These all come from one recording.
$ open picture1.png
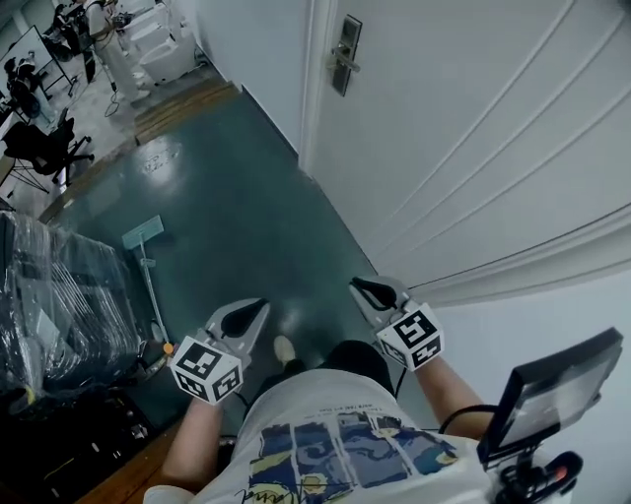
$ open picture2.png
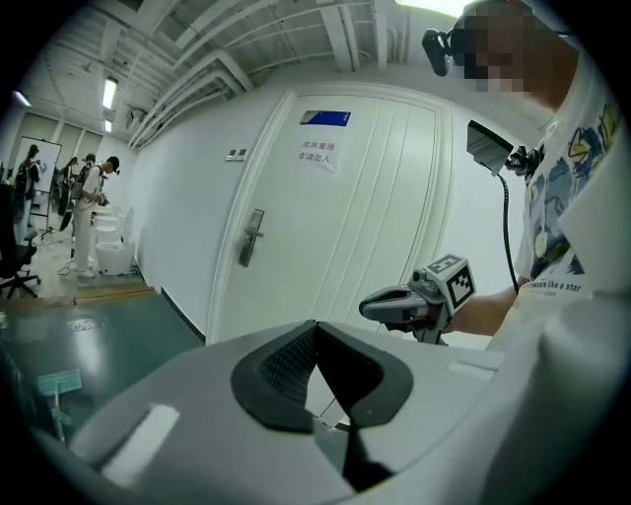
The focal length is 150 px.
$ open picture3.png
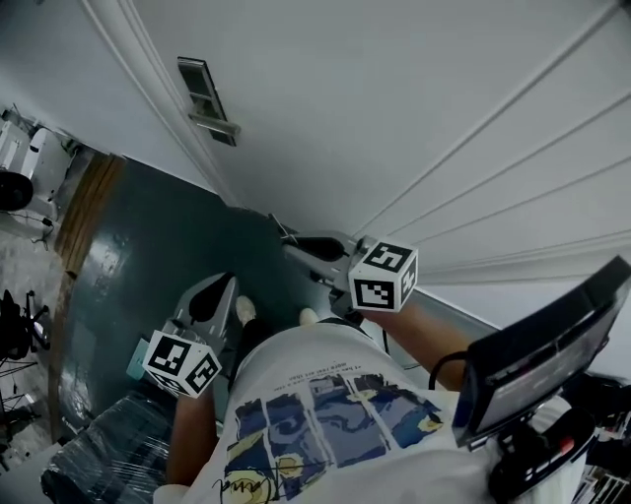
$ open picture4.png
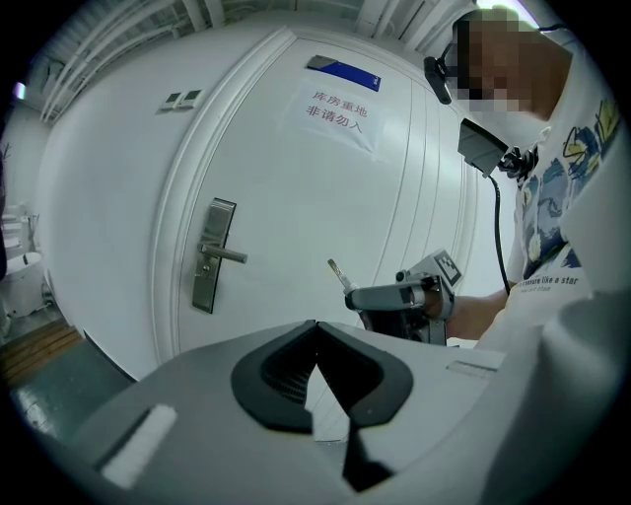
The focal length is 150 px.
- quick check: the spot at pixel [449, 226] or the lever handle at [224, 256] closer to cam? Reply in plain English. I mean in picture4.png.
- I'd say the lever handle at [224, 256].
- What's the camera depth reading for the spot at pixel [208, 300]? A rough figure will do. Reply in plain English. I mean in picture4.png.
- I'd say 356 mm.
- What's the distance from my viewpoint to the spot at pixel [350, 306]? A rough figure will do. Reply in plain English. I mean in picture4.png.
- Approximately 177 mm.
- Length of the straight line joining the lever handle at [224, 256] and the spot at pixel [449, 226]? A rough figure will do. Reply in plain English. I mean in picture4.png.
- Best guess: 751 mm.
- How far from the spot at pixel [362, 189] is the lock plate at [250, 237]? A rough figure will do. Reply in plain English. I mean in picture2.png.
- It's about 631 mm.
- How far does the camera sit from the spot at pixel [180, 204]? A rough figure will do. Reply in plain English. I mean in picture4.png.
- Looks like 321 mm.
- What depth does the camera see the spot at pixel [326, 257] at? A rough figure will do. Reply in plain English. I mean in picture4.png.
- Around 397 mm.
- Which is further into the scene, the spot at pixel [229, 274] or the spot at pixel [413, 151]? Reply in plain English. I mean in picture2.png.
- The spot at pixel [229, 274] is further away.
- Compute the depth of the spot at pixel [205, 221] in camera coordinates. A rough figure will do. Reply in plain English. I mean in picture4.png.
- 345 mm.
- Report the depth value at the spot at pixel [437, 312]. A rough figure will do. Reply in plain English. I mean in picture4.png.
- It's roughly 166 mm from the lens.
